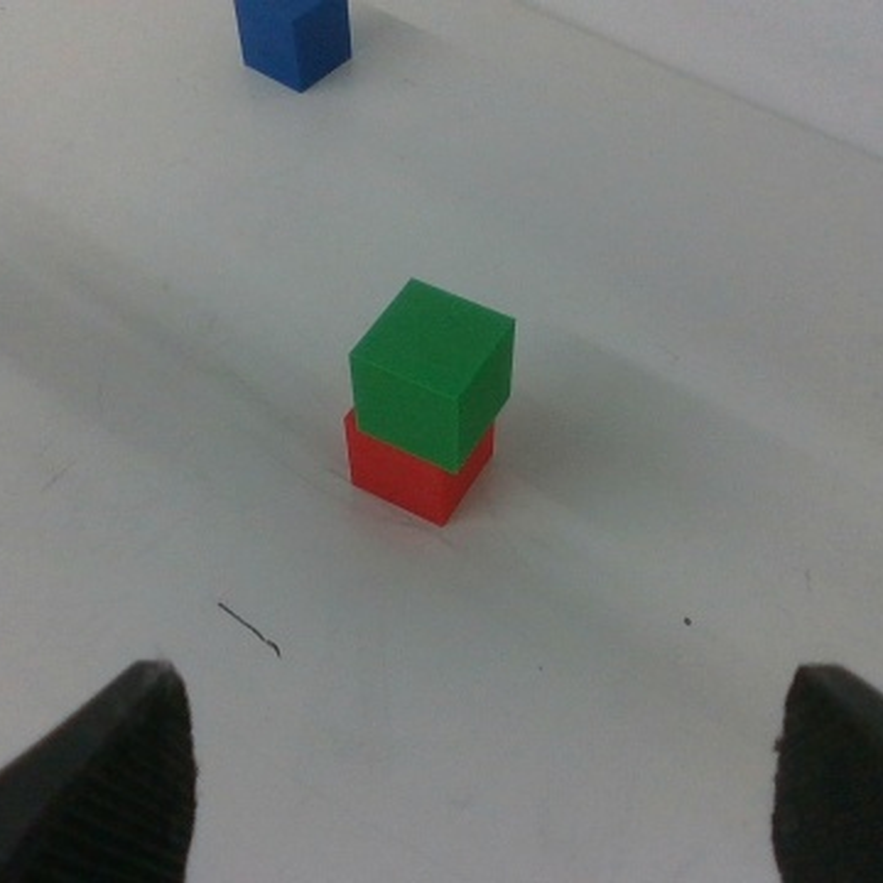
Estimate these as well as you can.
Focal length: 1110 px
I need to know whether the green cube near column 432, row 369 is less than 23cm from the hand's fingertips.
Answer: No
